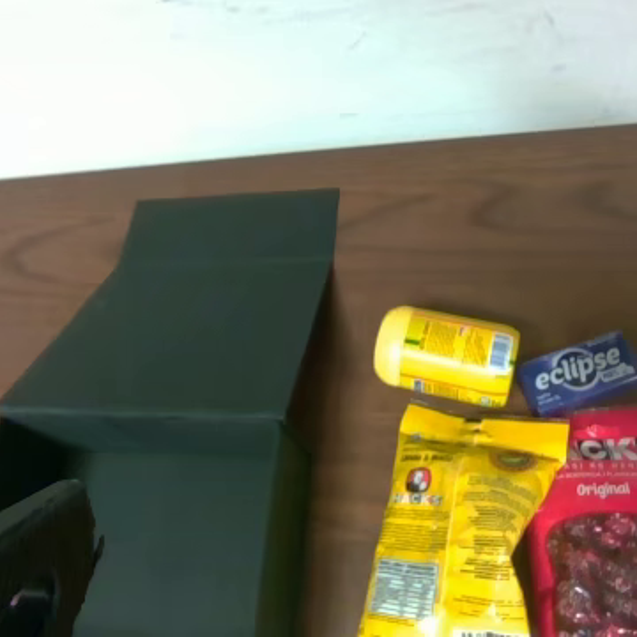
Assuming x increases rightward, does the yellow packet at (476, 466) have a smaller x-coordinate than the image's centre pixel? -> no
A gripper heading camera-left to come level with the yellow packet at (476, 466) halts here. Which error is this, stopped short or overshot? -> overshot
